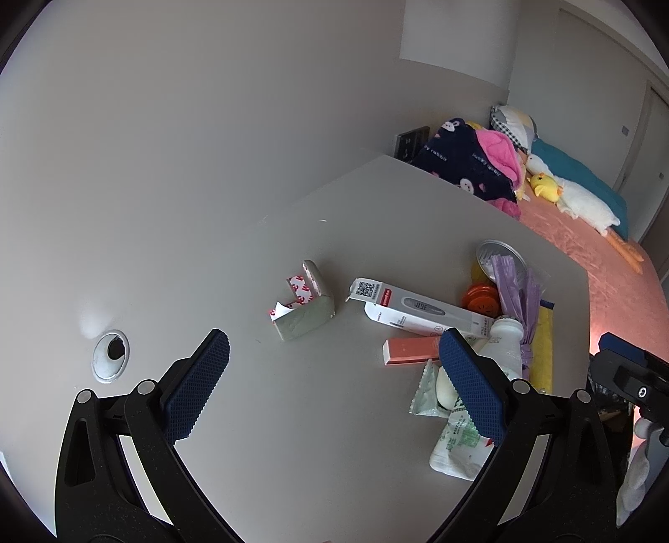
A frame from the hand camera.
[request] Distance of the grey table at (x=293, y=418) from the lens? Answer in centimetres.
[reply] 17.9
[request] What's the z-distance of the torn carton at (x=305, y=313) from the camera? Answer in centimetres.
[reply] 21.4
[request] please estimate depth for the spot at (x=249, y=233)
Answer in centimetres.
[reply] 32.0
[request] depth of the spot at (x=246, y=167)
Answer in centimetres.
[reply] 27.3
